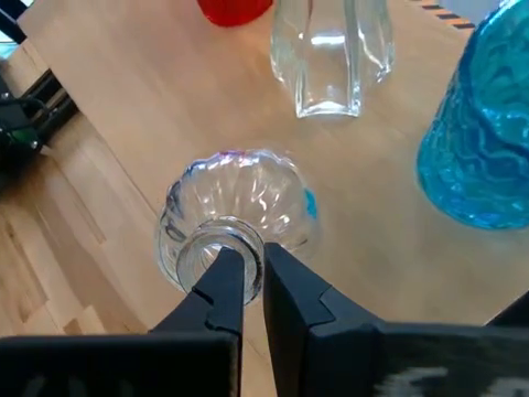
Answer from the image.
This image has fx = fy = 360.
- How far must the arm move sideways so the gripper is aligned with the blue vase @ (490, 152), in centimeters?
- Right: 7.5 centimeters
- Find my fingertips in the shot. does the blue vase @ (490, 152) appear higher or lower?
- Higher
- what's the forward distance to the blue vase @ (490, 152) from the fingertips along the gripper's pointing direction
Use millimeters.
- 14 millimeters
